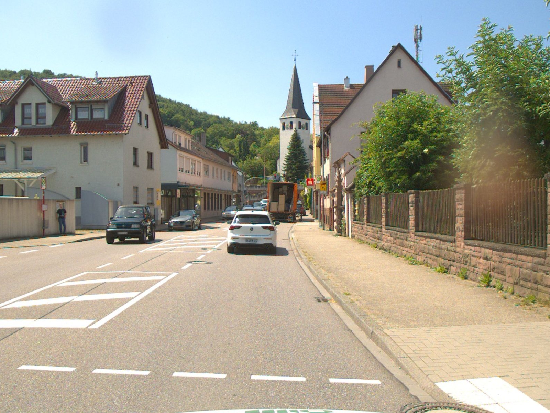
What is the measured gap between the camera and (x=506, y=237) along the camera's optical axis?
32.2ft

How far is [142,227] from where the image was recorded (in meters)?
24.9

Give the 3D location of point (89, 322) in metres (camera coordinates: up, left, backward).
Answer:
(-1.47, 2.46, -7.29)

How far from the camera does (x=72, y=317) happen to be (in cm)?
767

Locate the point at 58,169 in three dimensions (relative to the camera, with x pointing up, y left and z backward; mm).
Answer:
(2618, 16331, -41403)

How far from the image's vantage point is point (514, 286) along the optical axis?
920cm

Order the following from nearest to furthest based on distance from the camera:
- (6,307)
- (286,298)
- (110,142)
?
(6,307) < (286,298) < (110,142)

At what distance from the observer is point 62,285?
1082 cm

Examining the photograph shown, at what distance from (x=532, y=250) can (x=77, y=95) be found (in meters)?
40.3

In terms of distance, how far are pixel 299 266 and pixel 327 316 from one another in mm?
7012

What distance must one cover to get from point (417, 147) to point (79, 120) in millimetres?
30996

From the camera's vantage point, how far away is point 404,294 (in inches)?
379

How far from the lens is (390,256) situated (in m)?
16.3

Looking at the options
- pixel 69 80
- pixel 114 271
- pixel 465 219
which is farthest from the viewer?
pixel 69 80

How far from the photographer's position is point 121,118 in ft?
136

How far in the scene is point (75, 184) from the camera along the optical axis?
135 feet

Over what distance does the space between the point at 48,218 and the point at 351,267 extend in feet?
71.7

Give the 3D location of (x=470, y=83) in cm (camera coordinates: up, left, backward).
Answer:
(236, -395, -1132)

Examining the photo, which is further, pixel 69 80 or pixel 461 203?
pixel 69 80

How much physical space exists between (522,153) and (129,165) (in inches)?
1375

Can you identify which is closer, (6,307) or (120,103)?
(6,307)

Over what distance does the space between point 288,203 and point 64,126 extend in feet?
82.8

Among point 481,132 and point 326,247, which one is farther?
point 326,247
